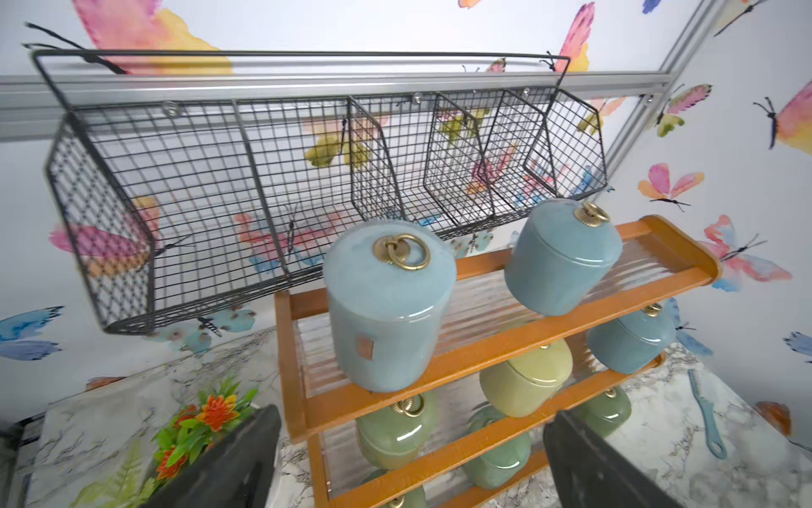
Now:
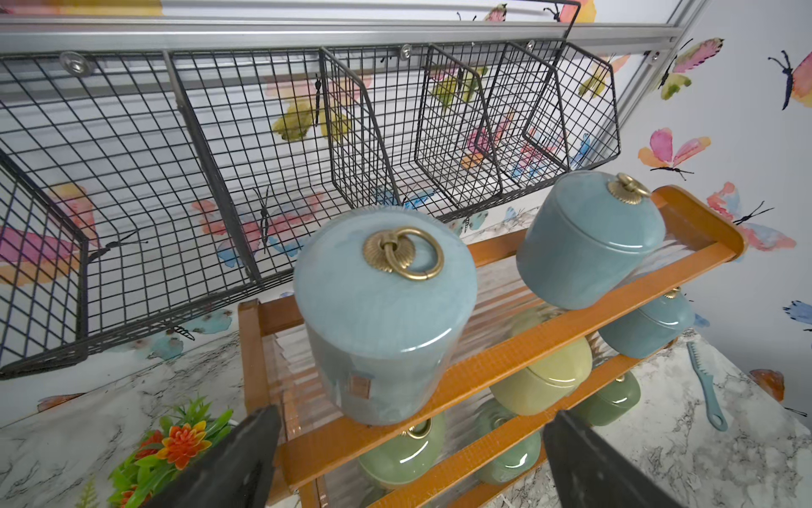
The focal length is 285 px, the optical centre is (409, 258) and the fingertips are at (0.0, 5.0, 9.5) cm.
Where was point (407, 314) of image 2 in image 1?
[402, 292]
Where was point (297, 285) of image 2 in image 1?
[325, 272]
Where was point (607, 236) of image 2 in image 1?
[573, 252]
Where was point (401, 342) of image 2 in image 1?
[396, 312]
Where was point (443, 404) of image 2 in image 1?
[432, 381]
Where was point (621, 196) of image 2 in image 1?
[584, 220]
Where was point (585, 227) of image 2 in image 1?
[555, 244]
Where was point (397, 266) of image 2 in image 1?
[396, 259]
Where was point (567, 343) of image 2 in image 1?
[546, 344]
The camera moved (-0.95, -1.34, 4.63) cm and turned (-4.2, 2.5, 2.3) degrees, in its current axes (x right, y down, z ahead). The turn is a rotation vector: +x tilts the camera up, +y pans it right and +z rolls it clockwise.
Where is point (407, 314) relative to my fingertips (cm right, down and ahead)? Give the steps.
In image 1: (402, 292)
Lens distortion: small
With the camera's turn undone = (402, 292) rotated by (4.2, -2.5, -2.3) degrees = (391, 272)
Shift in y = 272 − 314 = -42 px
Pixels from centre = 272 − 258 = 14 px
Depth = (focal length × move down − pixels from centre × move ahead) / shift = (285 × (-1.34) − 14 × 4.63) / (-42) = (-381.9 − 64.82) / (-42) = -446.72 / (-42) = 10.6 cm
Right of the camera ≈ -0.1 cm
Down from the camera ≈ 1.9 cm
Offset = (right, down, depth) − fingertips = (-0.1, 1.9, 10.6) − (0.0, 5.0, 9.5) = (-0.1, -3.1, 1.1) cm
Would closing now pinch that exact spot? no
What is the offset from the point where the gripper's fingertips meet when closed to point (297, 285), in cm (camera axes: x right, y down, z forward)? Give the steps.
In image 1: (325, 272)
Lens distortion: small
With the camera's turn undone = (325, 272) rotated by (4.2, -2.5, -2.3) degrees = (312, 255)
Shift in y = 255 − 285 = -30 px
Pixels from centre = 255 − 258 = -3 px
Depth = (focal length × move down − pixels from centre × move ahead) / shift = (285 × (-1.34) − (-3) × 4.63) / (-30) = (-381.9 − (-13.89)) / (-30) = -368.01 / (-30) = 12.3 cm
Right of the camera = (x − centre x) × depth / focal length = (297 − 409) × 12.3 / 285 = -4.8 cm
Down from the camera = (y − centre y) × depth / focal length = (285 − 258) × 12.3 / 285 = 1.2 cm
Offset = (right, down, depth) − fingertips = (-4.8, 1.2, 12.3) − (0.0, 5.0, 9.5) = (-4.8, -3.8, 2.8) cm
Would closing now pinch that exact spot? no
